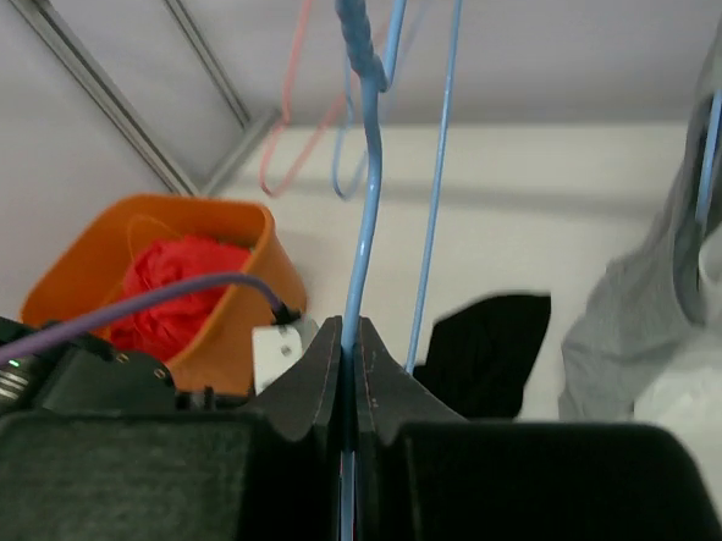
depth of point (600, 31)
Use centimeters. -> It's 68.5 centimeters away.
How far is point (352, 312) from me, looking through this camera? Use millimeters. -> It's 134 millimeters away.
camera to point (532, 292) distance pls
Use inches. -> Estimated at 24.2 inches.
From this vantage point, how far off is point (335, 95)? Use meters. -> Somewhere near 0.994 meters.
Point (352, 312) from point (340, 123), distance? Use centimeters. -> They're about 96.3 centimeters apart.
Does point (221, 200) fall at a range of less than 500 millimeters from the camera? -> no
